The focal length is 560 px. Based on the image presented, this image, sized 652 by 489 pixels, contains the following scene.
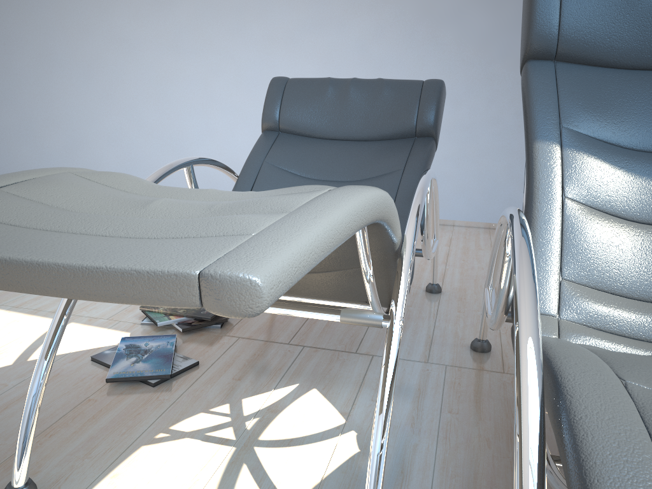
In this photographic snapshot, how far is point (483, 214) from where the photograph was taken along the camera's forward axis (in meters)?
4.02

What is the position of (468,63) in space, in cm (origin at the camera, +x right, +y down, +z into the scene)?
(96, -122, 381)

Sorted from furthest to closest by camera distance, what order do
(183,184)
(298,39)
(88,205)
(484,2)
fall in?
(183,184)
(298,39)
(484,2)
(88,205)

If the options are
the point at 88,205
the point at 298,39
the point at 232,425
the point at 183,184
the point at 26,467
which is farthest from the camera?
the point at 183,184

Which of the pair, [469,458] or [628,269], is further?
[469,458]

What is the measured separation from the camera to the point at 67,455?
1.38 metres

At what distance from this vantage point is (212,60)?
426 centimetres

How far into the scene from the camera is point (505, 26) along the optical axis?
12.1 feet

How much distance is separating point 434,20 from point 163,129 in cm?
222

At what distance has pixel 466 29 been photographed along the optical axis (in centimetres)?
377

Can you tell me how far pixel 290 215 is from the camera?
76 centimetres

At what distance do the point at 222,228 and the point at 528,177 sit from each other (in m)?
0.91

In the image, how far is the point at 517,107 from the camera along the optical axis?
3800 millimetres

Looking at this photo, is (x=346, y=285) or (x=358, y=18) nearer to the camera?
(x=346, y=285)

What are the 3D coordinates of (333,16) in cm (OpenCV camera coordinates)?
(6, -160, 396)

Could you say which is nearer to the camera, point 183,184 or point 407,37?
point 407,37

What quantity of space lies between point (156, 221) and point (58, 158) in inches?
179

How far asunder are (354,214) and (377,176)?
1237 mm

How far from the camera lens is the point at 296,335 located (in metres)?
2.12

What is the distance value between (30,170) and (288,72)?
3.28 metres

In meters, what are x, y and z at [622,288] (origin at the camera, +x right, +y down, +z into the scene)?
(0.66, 0.10, 1.25)

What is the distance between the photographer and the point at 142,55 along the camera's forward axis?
14.4 feet

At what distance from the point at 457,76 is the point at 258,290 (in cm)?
363
